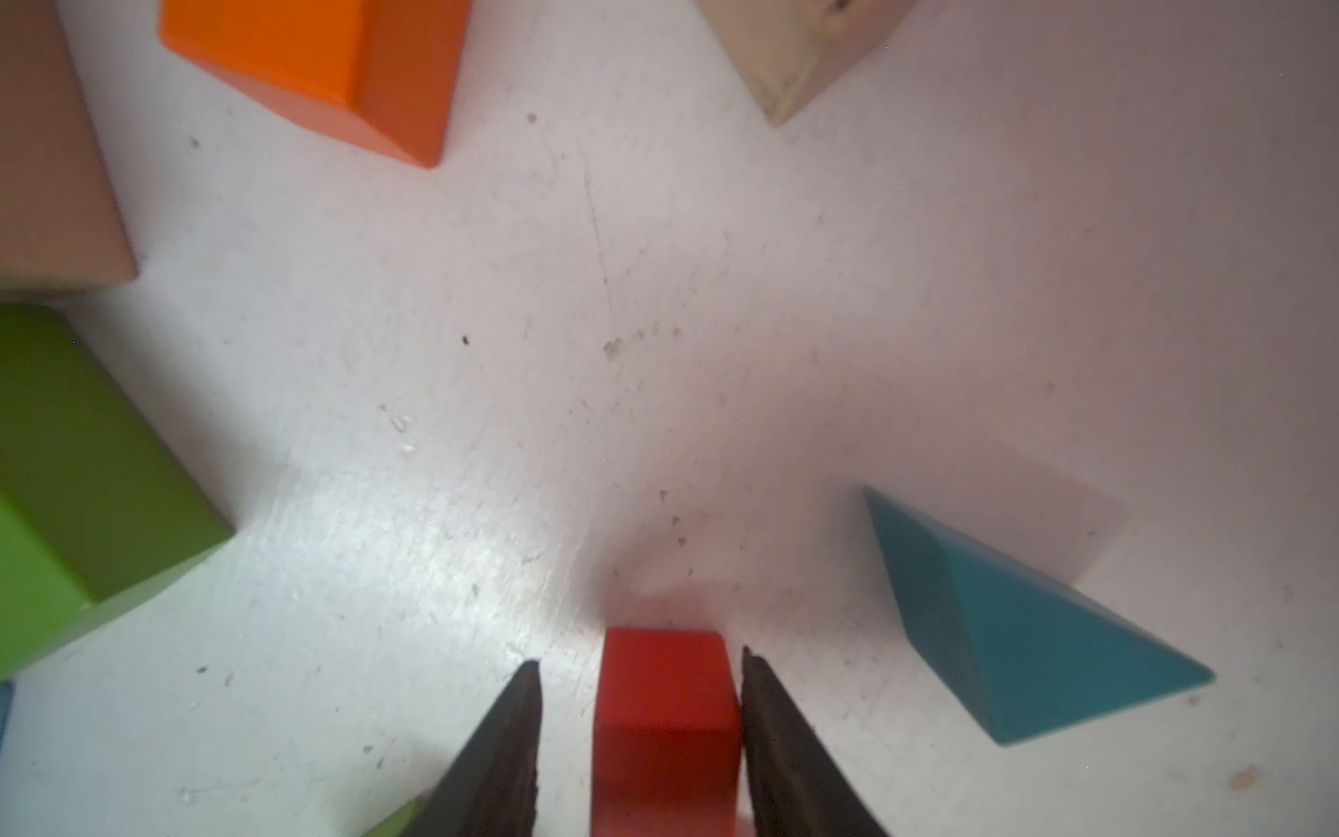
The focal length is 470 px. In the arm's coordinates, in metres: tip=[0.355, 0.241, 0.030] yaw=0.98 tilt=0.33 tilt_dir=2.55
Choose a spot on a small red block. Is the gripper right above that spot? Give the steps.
Small red block: pixel (662, 694)
Where the gripper would land: (653, 685)
Offset right in the image ~ 0.002 m
Offset up in the image ~ 0.005 m
Image right, in the arm's axes = (cos(yaw), sin(yaw)) = (cos(0.98), sin(0.98)) = (0.557, 0.830)
Image up, in the arm's axes = (-sin(yaw), cos(yaw)) = (-0.830, 0.557)
Move = offset right * image right + offset up * image up = 0.002 * (0.557, 0.830) + 0.005 * (-0.830, 0.557) = (-0.003, 0.004) m
New position = tip + move = (0.355, 0.241) + (-0.003, 0.004) = (0.352, 0.245) m
Length of the move = sqrt((-0.003)**2 + 0.004**2) = 0.005 m
Lined up (within 0.02 m)? 0.005 < 0.02, so yes
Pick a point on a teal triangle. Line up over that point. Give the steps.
Teal triangle: pixel (1015, 637)
Where the gripper would land: (653, 685)
Offset right in the image ~ 0.064 m
Offset up in the image ~ 0.015 m
Image right, in the arm's axes = (cos(yaw), sin(yaw)) = (cos(0.98), sin(0.98)) = (0.557, 0.830)
Image up, in the arm's axes = (-sin(yaw), cos(yaw)) = (-0.830, 0.557)
Move = offset right * image right + offset up * image up = 0.064 * (0.557, 0.830) + 0.015 * (-0.830, 0.557) = (0.023, 0.061) m
New position = tip + move = (0.355, 0.241) + (0.023, 0.061) = (0.378, 0.302) m
Length of the move = sqrt(0.023**2 + 0.061**2) = 0.065 m
Lined up before moving (within 0.02 m)? 0.065 >= 0.02, so no
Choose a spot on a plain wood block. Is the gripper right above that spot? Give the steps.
Plain wood block: pixel (797, 50)
Where the gripper would land: (653, 685)
Offset right in the image ~ 0.023 m
Offset up in the image ~ 0.107 m
Image right, in the arm's axes = (cos(yaw), sin(yaw)) = (cos(0.98), sin(0.98)) = (0.557, 0.830)
Image up, in the arm's axes = (-sin(yaw), cos(yaw)) = (-0.830, 0.557)
Move = offset right * image right + offset up * image up = 0.023 * (0.557, 0.830) + 0.107 * (-0.830, 0.557) = (-0.076, 0.079) m
New position = tip + move = (0.355, 0.241) + (-0.076, 0.079) = (0.279, 0.320) m
Length of the move = sqrt((-0.076)**2 + 0.079**2) = 0.110 m
Lined up (within 0.02 m)? 0.110 >= 0.02, so no
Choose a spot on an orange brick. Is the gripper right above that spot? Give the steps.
Orange brick: pixel (312, 64)
Where the gripper would land: (653, 685)
Offset right in the image ~ -0.053 m
Offset up in the image ~ 0.103 m
Image right, in the arm's axes = (cos(yaw), sin(yaw)) = (cos(0.98), sin(0.98)) = (0.557, 0.830)
Image up, in the arm's axes = (-sin(yaw), cos(yaw)) = (-0.830, 0.557)
Move = offset right * image right + offset up * image up = -0.053 * (0.557, 0.830) + 0.103 * (-0.830, 0.557) = (-0.115, 0.013) m
New position = tip + move = (0.355, 0.241) + (-0.115, 0.013) = (0.240, 0.254) m
Length of the move = sqrt((-0.115)**2 + 0.013**2) = 0.116 m
Lined up (within 0.02 m)? 0.116 >= 0.02, so no
